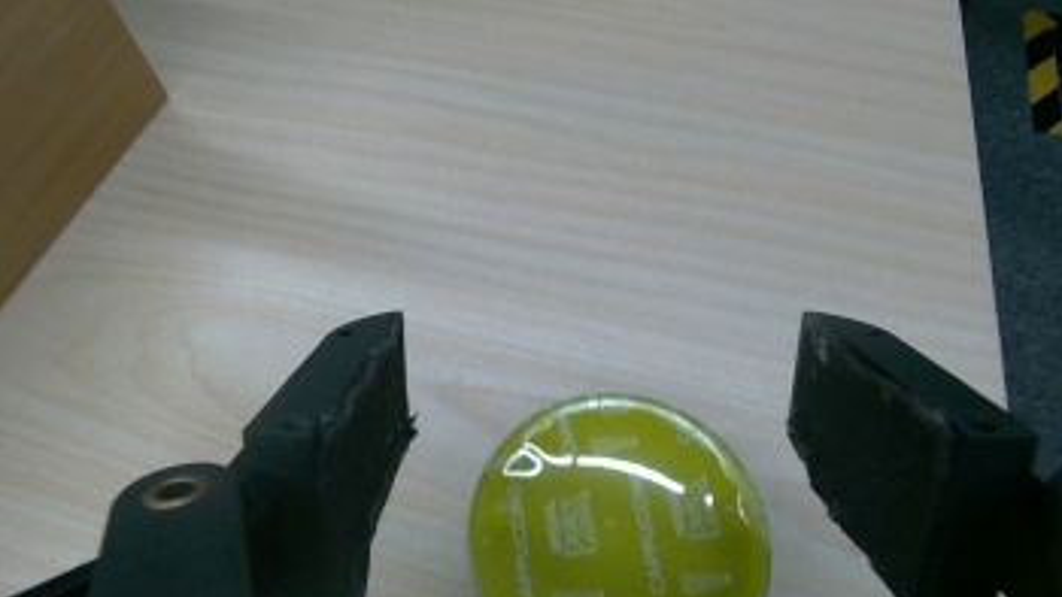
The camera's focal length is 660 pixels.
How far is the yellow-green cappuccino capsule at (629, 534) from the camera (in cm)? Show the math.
True size ~ 5.3 cm
Opposite edges: (468, 534), (769, 534)
Size in pixels = 769 - 468 = 301 px
Distance from the camera = focal length * true size / size in pixels = 660 * 5.3 / 301 = 11.6 cm
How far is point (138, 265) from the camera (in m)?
0.191
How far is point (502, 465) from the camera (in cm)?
12.4
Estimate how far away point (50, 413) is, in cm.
16.7
